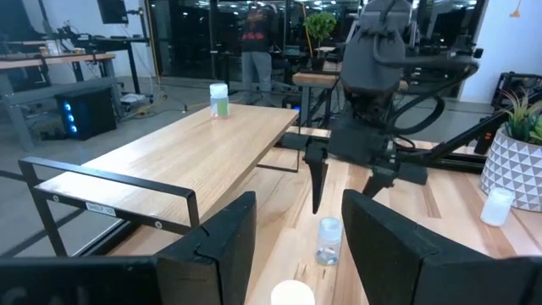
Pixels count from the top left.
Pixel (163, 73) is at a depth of four thousand six hundred eighty-six millimetres.
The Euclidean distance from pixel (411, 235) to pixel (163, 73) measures five thousand two hundred two millimetres.
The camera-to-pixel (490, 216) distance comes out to four hundred seventy-five millimetres.
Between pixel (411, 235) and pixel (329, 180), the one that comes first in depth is pixel (411, 235).
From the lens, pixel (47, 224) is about three hundred three millimetres away.
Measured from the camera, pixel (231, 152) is three hundred eighty-two millimetres away.
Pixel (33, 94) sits two thousand seven hundred ninety-nine millimetres from the camera.
